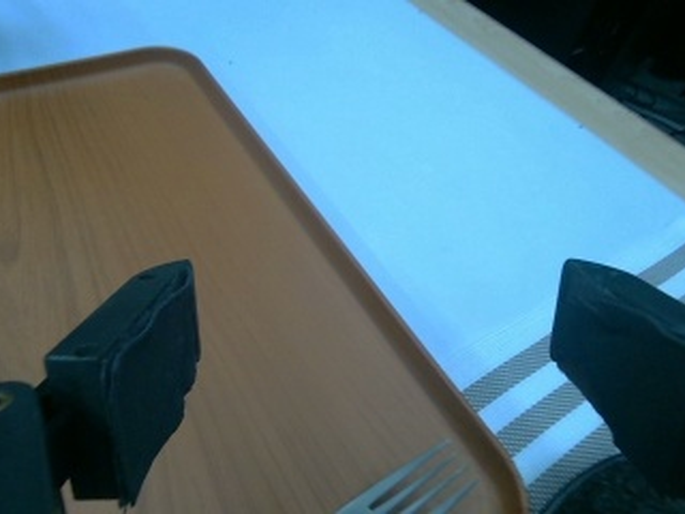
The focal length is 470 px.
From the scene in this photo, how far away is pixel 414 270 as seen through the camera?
0.26 m

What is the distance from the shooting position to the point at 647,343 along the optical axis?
71 millimetres

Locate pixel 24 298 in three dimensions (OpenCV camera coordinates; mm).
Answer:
(-151, 20, 217)

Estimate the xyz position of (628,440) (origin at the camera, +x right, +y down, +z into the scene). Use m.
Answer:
(0.046, 0.030, 0.076)

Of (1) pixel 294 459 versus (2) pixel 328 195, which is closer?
(1) pixel 294 459

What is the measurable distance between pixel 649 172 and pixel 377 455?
301mm

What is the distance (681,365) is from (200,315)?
19.6 cm

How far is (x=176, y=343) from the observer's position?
0.267ft

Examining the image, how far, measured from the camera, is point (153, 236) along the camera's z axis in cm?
24.8

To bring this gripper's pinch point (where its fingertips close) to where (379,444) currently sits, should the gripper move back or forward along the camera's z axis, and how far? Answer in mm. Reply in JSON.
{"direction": "forward", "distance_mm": 84}

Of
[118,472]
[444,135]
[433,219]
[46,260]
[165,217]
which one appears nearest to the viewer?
[118,472]

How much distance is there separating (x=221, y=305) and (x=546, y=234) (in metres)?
0.20

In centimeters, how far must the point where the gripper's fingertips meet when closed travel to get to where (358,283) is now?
12.5

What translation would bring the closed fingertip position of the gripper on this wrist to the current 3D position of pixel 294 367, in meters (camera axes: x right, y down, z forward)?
(-0.029, 0.044, 0.101)

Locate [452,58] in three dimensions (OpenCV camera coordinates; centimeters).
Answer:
(9.6, -17.3, 40.6)

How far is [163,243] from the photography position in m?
0.25

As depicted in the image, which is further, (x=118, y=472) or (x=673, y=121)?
(x=673, y=121)

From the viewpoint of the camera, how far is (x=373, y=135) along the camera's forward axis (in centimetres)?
32.8

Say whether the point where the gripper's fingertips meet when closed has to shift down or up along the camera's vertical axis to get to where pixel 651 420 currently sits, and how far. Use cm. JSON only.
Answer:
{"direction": "down", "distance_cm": 1.8}

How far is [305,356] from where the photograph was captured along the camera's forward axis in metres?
0.22

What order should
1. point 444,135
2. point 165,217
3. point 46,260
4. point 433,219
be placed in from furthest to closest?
1. point 444,135
2. point 433,219
3. point 165,217
4. point 46,260

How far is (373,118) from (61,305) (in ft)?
0.77

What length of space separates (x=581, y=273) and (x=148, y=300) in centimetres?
7.7

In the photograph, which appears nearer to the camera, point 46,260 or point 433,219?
point 46,260

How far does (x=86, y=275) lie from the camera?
228mm

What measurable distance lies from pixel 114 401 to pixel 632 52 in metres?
1.76

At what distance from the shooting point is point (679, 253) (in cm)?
29.0
